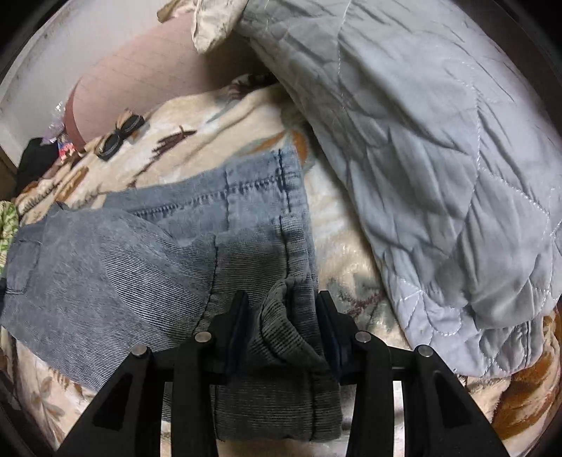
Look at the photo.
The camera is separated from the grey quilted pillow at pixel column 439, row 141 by 7.5 centimetres.
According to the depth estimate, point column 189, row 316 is 12.5 centimetres from the camera.
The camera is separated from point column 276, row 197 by 16.0 centimetres.
